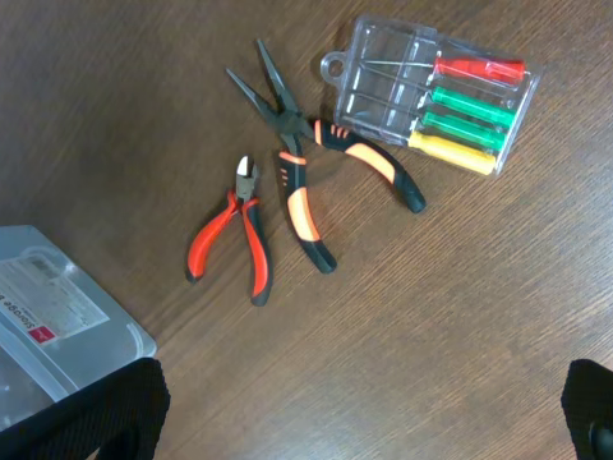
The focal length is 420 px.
I need to move sideways to line up with the printed label at column 41, row 300, and the move is ten inches left.
Looking through the camera, the printed label at column 41, row 300 is about twelve inches away.
